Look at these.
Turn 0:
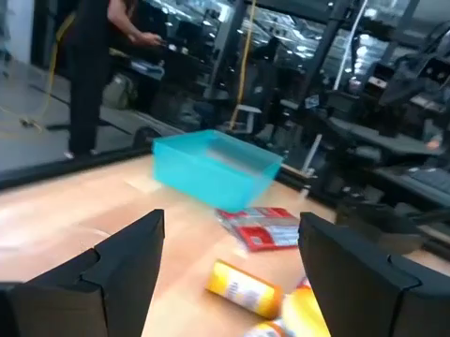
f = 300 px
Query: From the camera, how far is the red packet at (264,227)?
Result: roughly 48.1 cm
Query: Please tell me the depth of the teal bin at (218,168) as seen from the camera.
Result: roughly 47.9 cm
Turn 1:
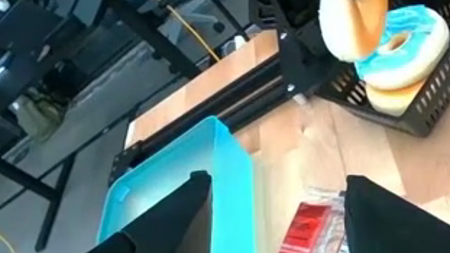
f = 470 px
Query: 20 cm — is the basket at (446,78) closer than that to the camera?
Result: nope
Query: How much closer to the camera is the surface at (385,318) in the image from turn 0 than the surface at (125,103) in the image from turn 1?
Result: 316.0 cm
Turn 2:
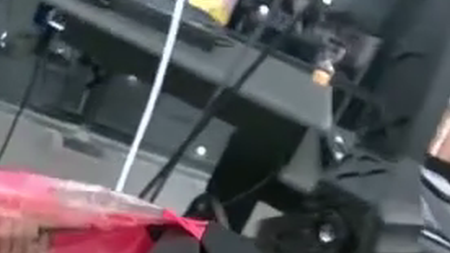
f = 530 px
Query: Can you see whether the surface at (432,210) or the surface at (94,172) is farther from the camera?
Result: the surface at (94,172)
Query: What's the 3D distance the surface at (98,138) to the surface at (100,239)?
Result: roughly 312.9 cm
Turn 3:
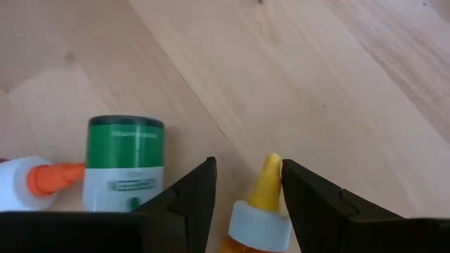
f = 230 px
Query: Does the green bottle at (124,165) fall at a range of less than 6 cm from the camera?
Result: nope
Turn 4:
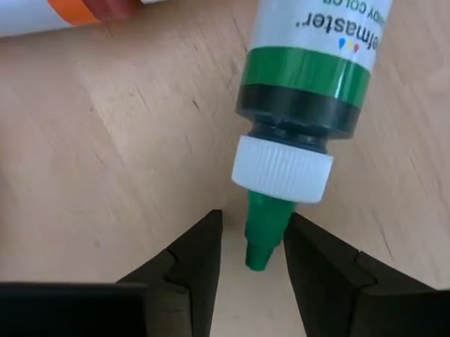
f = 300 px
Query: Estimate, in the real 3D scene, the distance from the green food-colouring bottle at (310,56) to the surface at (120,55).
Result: roughly 7.1 cm
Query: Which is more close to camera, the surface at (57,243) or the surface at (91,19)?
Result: the surface at (91,19)
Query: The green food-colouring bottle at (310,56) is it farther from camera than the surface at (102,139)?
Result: nope
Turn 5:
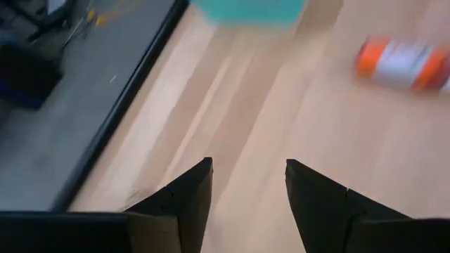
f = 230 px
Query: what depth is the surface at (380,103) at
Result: roughly 24.7 cm
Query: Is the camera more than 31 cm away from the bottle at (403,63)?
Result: nope
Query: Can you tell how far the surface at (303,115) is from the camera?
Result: roughly 27.7 cm
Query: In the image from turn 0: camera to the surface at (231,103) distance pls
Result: roughly 238.1 cm
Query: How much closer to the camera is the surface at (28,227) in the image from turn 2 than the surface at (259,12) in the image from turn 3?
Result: 4.2 cm
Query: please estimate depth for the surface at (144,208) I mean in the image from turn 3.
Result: roughly 6.0 cm
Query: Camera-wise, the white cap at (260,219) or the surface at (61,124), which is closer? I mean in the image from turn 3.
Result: the white cap at (260,219)
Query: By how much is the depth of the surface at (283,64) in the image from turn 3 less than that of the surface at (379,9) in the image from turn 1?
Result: 24.6 cm
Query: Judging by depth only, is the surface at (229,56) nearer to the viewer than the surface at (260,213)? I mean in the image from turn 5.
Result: nope
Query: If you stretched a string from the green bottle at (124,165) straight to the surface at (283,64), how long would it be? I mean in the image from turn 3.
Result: roughly 10.0 cm
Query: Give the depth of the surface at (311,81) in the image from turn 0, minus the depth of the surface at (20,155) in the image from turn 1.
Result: -282.9 cm
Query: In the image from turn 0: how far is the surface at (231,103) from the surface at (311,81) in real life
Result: roughly 124.1 cm
